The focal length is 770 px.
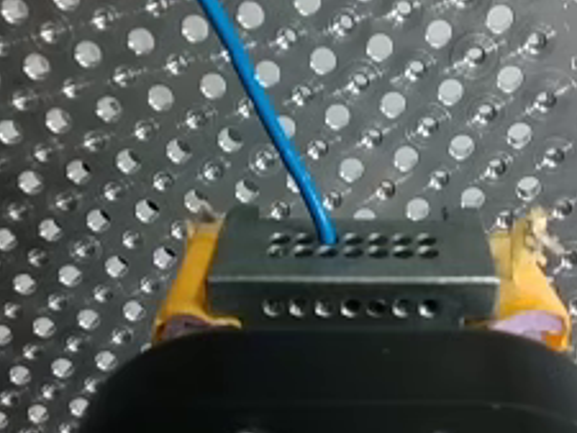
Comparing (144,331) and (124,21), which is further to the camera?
(144,331)

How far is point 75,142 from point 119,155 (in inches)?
0.66

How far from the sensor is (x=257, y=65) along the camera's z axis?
0.27m

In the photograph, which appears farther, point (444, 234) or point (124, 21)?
point (124, 21)

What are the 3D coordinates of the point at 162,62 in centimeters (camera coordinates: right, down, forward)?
(-4.4, -5.4, 27.3)

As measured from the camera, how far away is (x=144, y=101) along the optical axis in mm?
280

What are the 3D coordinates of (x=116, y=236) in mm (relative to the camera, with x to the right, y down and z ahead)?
(-66, 8, 304)

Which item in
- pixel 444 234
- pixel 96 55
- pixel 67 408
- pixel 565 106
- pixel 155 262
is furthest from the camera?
pixel 67 408

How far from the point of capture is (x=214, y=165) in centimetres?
28.7

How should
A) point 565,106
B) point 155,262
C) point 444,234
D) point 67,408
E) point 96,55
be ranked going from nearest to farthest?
point 444,234, point 565,106, point 96,55, point 155,262, point 67,408

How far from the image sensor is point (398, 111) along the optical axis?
26.5 cm

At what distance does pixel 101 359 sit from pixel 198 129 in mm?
114

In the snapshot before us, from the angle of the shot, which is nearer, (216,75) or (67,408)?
(216,75)

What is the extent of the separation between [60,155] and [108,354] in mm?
89

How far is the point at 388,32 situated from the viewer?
0.26 m

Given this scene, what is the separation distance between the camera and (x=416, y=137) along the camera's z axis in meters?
0.27

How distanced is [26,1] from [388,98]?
129 mm

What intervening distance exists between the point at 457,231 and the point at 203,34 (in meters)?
0.17

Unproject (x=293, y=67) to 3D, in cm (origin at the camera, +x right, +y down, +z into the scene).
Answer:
(0.2, -5.2, 26.6)

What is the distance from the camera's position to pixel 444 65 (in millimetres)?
256

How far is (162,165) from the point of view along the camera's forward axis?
0.29 metres

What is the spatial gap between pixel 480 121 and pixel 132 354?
0.17 metres

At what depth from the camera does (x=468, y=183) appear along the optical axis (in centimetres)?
27.1
